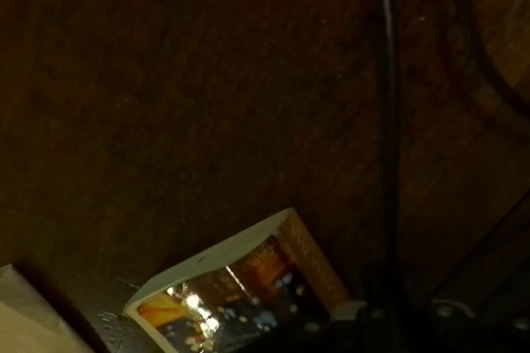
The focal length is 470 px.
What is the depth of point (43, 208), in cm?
27.9
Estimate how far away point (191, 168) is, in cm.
25.0
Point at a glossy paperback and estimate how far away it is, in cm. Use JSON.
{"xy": [239, 298], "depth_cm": 23.5}
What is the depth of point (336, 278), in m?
0.265
